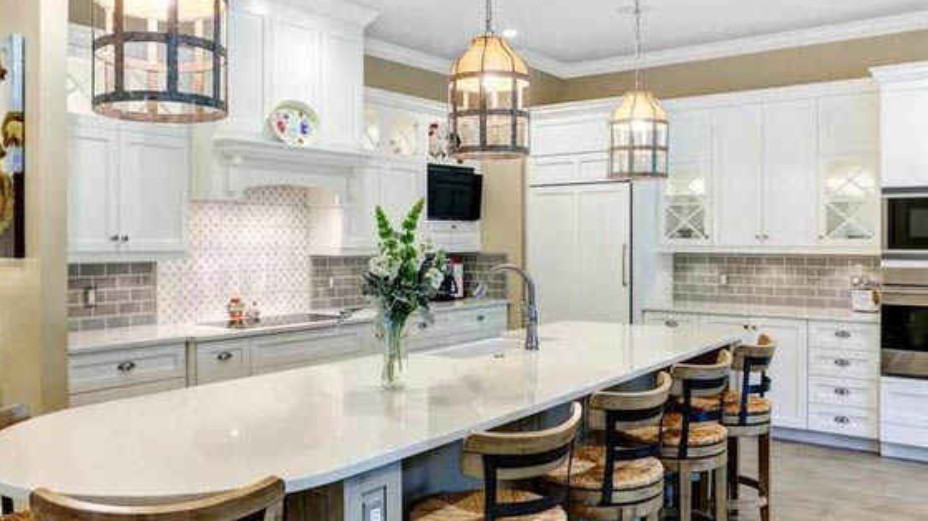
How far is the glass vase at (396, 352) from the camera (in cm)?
288.7
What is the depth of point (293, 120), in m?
5.21
